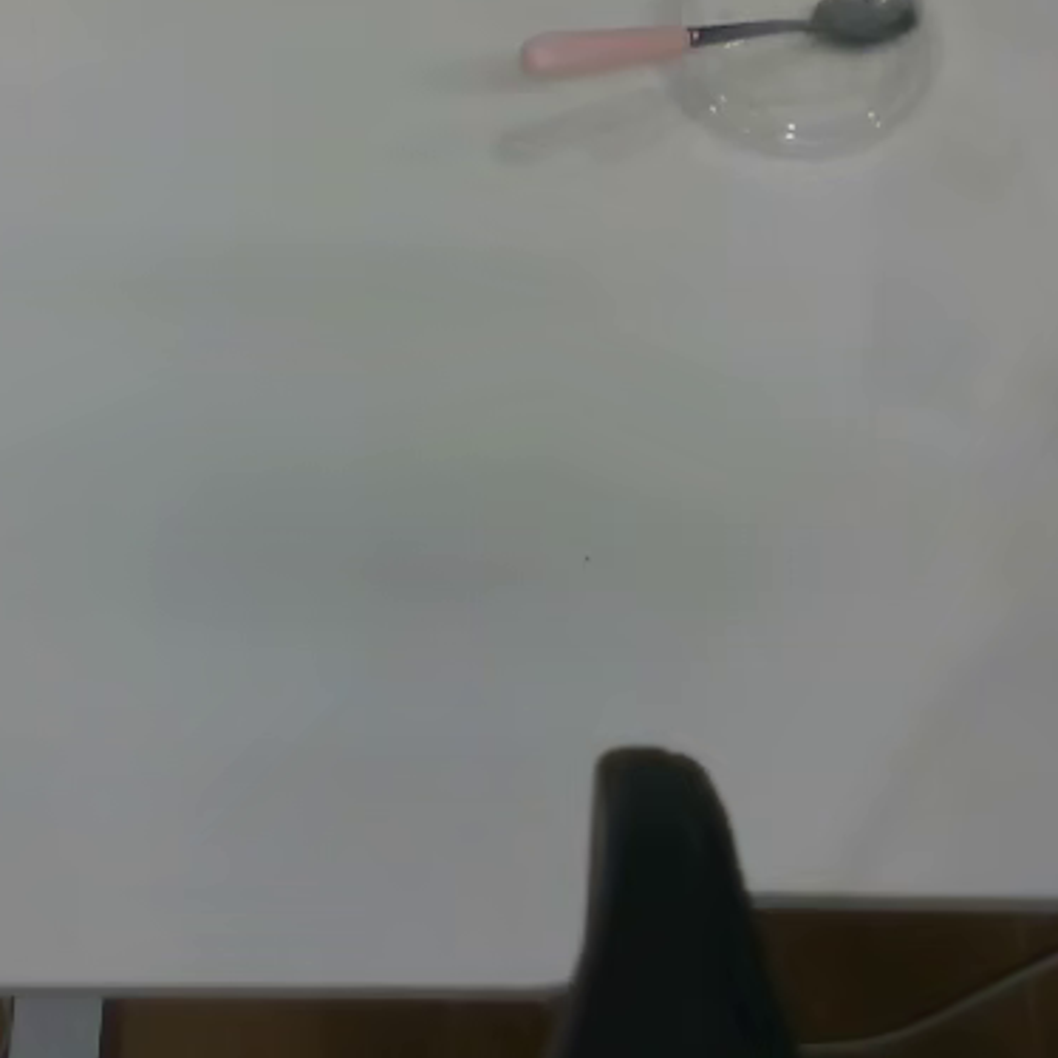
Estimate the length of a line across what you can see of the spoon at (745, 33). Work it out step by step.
Actual span ≈ 12.8 cm
Endpoints: (528, 70), (916, 5)
Span in pixels = √((916 - 528)² + (70 - 5)²) = 393 px
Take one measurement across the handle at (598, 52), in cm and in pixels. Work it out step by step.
Actual span ≈ 5.5 cm
Endpoints: (521, 57), (691, 47)
Span in pixels = √((691 - 521)² + (57 - 47)²) = 170 px
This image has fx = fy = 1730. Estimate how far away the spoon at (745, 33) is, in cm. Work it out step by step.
Distance from the camera = focal length · actual span / span in pixels = 1730 · 12.8 / 393 = 56.3 cm
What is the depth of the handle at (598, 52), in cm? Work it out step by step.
Distance from the camera = focal length · actual span / span in pixels = 1730 · 5.5 / 170 = 56.0 cm
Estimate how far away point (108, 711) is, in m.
0.476
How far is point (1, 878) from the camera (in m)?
0.457
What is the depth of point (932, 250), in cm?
53.4
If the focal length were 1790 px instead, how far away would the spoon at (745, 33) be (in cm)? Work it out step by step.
Distance from the camera = focal length · actual span / span in pixels = 1790 · 12.8 / 393 = 58.3 cm
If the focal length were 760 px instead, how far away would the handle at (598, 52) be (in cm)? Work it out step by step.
Distance from the camera = focal length · actual span / span in pixels = 760 · 5.5 / 170 = 24.6 cm
